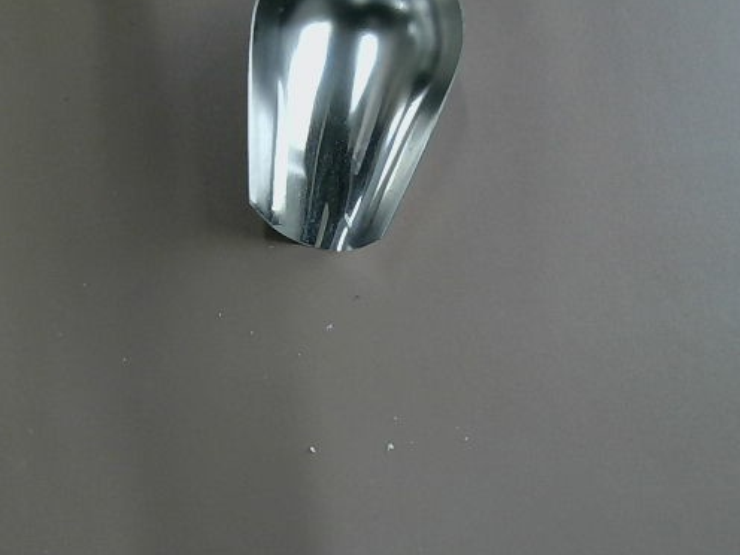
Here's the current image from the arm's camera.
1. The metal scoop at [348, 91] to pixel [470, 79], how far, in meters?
0.066 m
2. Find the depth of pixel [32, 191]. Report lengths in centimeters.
35.6 cm
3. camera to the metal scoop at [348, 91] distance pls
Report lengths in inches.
12.7 in
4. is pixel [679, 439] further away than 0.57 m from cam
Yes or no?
No
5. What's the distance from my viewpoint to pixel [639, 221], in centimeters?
34.1 cm
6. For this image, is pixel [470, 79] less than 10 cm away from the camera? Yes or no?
No
